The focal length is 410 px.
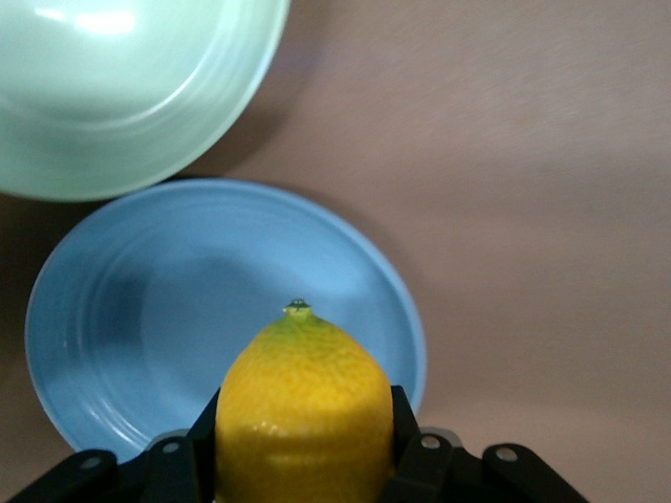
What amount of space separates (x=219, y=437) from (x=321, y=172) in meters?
0.122

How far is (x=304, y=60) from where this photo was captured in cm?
17.6

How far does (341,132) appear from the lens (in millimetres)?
187

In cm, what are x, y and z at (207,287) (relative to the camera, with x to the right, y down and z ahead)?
(-6.7, 1.8, 20.6)

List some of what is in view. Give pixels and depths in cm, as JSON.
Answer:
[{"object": "yellow lemon", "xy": [304, 414], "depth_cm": 10.8}, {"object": "blue plate", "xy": [157, 314], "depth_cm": 21.1}]

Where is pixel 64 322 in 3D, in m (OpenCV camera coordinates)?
(-0.135, 0.034, 0.199)

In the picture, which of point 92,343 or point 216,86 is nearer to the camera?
point 216,86

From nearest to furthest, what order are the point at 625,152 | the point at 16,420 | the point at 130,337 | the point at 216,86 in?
the point at 216,86, the point at 625,152, the point at 130,337, the point at 16,420

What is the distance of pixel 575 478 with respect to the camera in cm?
25.8

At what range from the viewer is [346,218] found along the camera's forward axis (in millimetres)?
200

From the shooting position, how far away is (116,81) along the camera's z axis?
6.81 inches

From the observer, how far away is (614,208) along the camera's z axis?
0.654 ft

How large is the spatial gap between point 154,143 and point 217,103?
0.034 metres

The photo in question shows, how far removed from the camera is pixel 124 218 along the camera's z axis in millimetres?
181

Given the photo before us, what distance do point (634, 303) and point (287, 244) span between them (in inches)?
7.40

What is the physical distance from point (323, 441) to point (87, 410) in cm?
17.7

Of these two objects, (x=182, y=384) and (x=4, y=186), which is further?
(x=182, y=384)

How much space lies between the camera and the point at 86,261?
0.617 feet
